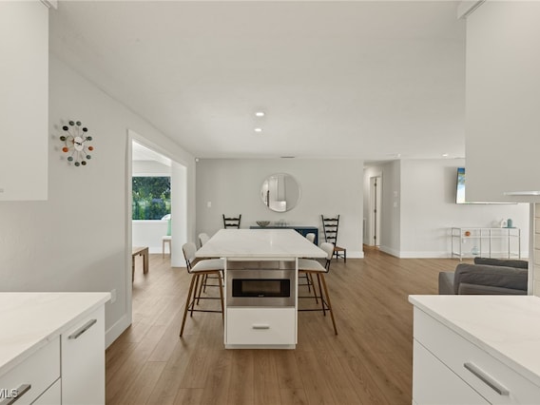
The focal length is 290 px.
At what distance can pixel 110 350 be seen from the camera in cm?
257

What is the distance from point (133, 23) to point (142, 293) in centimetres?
366

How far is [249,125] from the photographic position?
3.86m

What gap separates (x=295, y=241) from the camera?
126 inches

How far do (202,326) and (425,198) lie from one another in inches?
239

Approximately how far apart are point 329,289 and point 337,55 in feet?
11.3

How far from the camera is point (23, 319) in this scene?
3.61 ft

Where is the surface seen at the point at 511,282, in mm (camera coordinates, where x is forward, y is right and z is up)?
(2346, 1841, -615)

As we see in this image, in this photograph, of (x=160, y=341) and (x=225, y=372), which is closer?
(x=225, y=372)

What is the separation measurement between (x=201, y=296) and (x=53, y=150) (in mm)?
2687

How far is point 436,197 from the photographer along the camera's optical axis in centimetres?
711

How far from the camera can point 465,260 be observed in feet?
22.5

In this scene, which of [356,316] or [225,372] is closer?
[225,372]

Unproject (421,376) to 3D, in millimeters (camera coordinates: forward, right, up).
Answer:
(1365, 682, -783)

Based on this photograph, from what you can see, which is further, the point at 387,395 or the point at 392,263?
the point at 392,263

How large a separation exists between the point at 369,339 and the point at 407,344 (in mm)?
329

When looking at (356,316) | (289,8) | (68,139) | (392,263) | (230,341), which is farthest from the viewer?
(392,263)

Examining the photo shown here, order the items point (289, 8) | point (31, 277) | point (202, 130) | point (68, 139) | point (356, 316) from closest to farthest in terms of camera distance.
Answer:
point (289, 8), point (31, 277), point (68, 139), point (356, 316), point (202, 130)

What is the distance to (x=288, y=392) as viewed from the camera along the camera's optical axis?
2.06 meters

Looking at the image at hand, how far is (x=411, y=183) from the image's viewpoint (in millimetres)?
7095

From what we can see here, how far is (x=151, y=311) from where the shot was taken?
352cm

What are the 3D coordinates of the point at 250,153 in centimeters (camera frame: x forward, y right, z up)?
(617, -42, 103)

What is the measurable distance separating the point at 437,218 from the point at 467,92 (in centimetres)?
651
